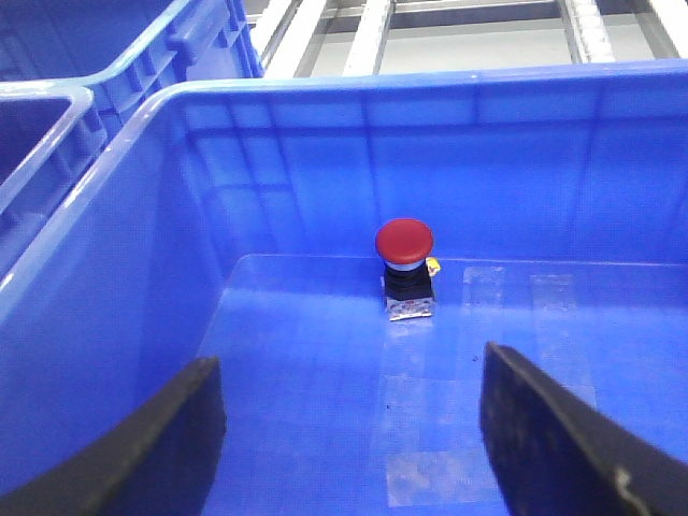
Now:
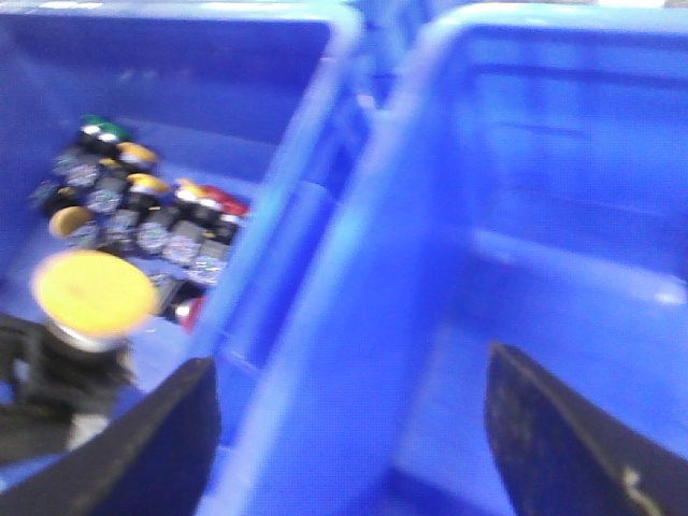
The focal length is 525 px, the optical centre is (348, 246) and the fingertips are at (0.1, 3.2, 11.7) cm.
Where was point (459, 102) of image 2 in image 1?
[185, 163]
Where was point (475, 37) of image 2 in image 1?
[189, 103]
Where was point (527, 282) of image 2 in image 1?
[260, 322]
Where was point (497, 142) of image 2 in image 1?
[227, 205]
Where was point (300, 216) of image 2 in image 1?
[17, 240]
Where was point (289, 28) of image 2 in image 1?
[34, 104]
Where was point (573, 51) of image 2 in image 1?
[262, 111]
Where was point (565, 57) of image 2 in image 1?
[258, 117]
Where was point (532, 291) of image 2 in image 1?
[265, 328]
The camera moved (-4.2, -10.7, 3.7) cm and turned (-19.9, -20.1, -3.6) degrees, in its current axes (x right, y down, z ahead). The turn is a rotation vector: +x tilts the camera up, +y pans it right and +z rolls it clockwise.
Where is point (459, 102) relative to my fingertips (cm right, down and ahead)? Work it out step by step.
Match in image 1: (185, 163)
Lens distortion: small
With the camera's turn undone = (185, 163) rotated by (19.9, 20.1, 3.6) degrees = (380, -42)
Disparity in y = -42 - 102 = -144 px
Pixels from centre = -42 - 246 = -288 px
Depth = (focal length * move down - pixels from centre * move ahead) / disparity = (525 * (-10.7) - (-288) * 3.7) / (-144) = (-5617.5 - (-1065.6)) / (-144) = -4551.9 / (-144) = 31.6 cm
Right of the camera = (x - centre x) * depth / focal length = (459 - 348) * 31.6 / 525 = 6.7 cm
Down from the camera = (y - centre y) * depth / focal length = (102 - 246) * 31.6 / 525 = -8.7 cm
Offset = (right, down, depth) - fingertips = (6.7, -8.7, 31.6) - (0.1, 3.2, 11.7) = (6.6, -11.9, 19.9) cm
If I closed now, would that point be between the fingertips? no
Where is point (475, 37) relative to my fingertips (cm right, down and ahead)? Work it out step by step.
Match in image 1: (189, 103)
Lens distortion: small
With the camera's turn undone = (189, 103) rotated by (19.9, 20.1, 3.6) degrees = (386, -118)
Disparity in y = -118 - 37 = -155 px
Pixels from centre = -118 - 246 = -364 px
Depth = (focal length * move down - pixels from centre * move ahead) / disparity = (525 * (-10.7) - (-364) * 3.7) / (-155) = (-5617.5 - (-1346.8)) / (-155) = -4270.7 / (-155) = 27.6 cm
Right of the camera = (x - centre x) * depth / focal length = (475 - 348) * 27.6 / 525 = 6.7 cm
Down from the camera = (y - centre y) * depth / focal length = (37 - 246) * 27.6 / 525 = -11.0 cm
Offset = (right, down, depth) - fingertips = (6.7, -11.0, 27.6) - (0.1, 3.2, 11.7) = (6.6, -14.2, 15.9) cm
If I closed now, would that point be between the fingertips? no
